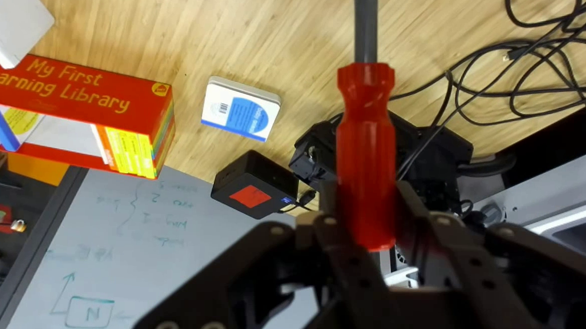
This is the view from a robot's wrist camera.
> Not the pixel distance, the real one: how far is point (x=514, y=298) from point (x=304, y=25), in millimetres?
I get 393 millimetres.
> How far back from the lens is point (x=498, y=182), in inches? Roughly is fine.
About 29 inches from the camera.
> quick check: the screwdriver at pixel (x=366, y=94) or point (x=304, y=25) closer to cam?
The screwdriver at pixel (x=366, y=94), I think.
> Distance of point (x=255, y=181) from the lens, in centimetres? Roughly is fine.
It's roughly 61 centimetres from the lens.
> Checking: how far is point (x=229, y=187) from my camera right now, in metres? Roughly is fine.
Roughly 0.64 metres.
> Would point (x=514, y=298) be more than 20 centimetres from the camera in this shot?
no
